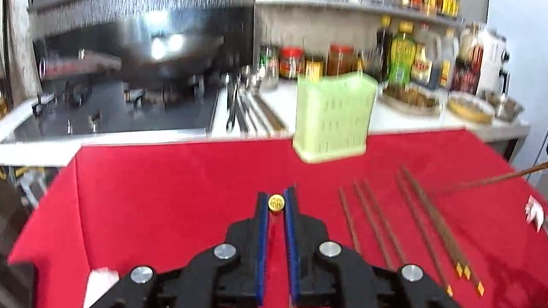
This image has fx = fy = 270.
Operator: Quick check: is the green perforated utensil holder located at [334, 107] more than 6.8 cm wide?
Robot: yes
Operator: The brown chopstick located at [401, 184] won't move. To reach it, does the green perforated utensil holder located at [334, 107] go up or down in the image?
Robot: down
